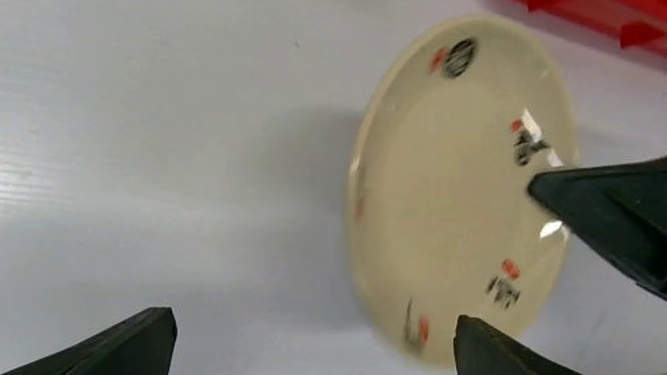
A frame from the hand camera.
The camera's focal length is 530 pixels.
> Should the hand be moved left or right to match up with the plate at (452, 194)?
Right
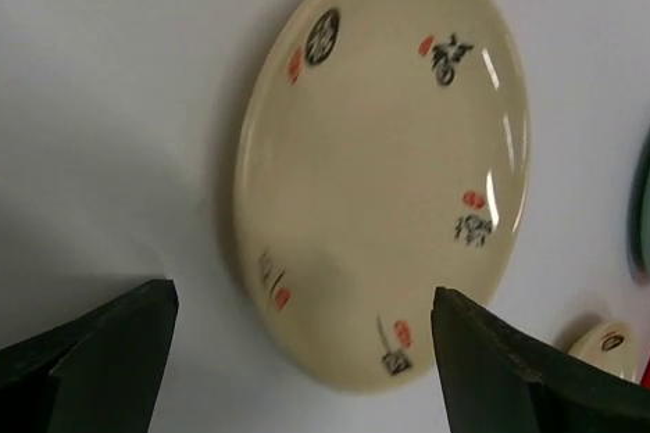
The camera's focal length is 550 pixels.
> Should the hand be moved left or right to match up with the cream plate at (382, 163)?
Right
